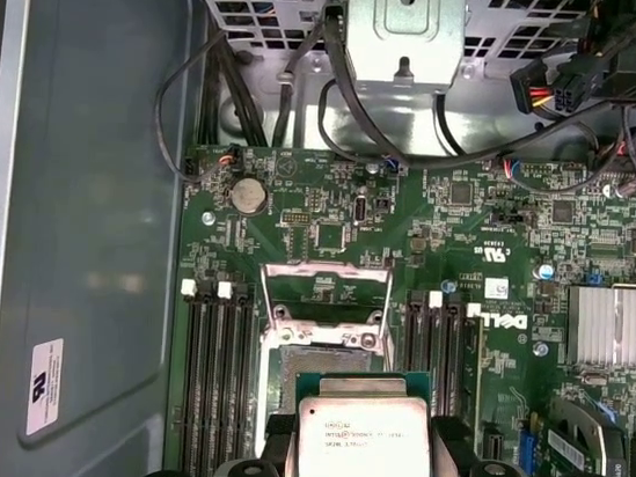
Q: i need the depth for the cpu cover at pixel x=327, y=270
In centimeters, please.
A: 26.4 centimeters
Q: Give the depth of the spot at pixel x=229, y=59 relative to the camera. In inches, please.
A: 11.1 inches
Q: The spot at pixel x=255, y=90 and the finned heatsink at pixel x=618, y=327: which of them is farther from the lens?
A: the spot at pixel x=255, y=90
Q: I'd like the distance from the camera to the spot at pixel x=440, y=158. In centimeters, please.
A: 25.8 centimeters
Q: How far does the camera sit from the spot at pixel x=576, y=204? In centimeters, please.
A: 25.8 centimeters
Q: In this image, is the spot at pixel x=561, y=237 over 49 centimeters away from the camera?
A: nope
